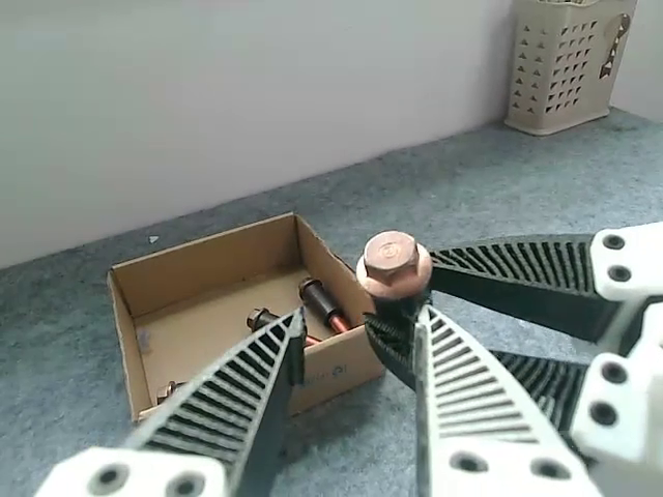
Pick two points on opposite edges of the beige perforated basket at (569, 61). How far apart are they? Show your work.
Real span ≈ 14.3 cm
Edge pixels: (512, 60), (616, 70)
Span in pixels = √((616 − 512)² + (70 − 60)²) = 104 px
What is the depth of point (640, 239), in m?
0.125
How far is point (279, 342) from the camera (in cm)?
11.4
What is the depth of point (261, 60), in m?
0.460
